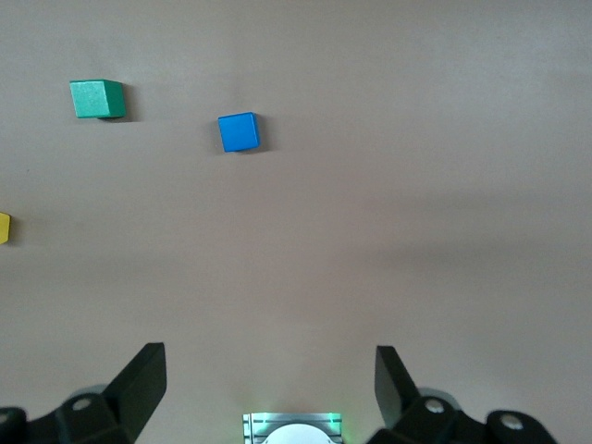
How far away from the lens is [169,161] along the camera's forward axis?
56.8 cm

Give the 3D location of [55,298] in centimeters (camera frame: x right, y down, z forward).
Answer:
(-43.4, 13.4, 63.5)

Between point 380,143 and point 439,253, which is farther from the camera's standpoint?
point 439,253

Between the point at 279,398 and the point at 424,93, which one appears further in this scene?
the point at 279,398

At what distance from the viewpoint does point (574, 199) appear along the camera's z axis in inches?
23.00

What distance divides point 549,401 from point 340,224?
21.97 inches

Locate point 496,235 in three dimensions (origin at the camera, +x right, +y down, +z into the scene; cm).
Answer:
(33.5, 2.0, 60.2)

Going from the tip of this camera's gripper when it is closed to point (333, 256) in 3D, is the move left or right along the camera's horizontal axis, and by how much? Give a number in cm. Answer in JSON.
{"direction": "right", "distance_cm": 7.1}

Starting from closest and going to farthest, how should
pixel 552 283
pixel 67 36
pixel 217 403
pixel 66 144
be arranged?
pixel 67 36, pixel 66 144, pixel 552 283, pixel 217 403

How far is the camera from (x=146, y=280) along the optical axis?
62.6 cm

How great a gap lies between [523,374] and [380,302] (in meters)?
0.324

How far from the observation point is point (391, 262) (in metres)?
0.616

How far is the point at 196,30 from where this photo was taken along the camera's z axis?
20.27 inches

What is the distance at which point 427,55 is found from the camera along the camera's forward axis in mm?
525

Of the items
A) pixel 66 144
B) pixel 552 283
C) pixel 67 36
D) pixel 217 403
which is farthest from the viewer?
pixel 217 403

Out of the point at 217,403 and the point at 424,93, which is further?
the point at 217,403

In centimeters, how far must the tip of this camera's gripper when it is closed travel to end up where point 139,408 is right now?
6.0

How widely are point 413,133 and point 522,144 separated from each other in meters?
0.176

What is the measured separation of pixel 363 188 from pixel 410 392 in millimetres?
483

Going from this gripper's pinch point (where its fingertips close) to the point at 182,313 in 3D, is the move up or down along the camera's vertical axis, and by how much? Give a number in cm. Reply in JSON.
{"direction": "down", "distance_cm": 10.2}

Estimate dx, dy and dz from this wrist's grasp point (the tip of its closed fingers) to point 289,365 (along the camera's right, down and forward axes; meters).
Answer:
(-0.007, 0.209, 0.510)

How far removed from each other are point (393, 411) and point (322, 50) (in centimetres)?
51.2

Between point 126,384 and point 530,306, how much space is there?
2.339 ft

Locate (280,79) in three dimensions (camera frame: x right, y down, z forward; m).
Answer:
(-0.026, -0.216, 0.534)

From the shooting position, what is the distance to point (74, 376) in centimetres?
68.1

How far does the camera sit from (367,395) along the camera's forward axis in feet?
2.277

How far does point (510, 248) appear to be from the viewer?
60.8 cm
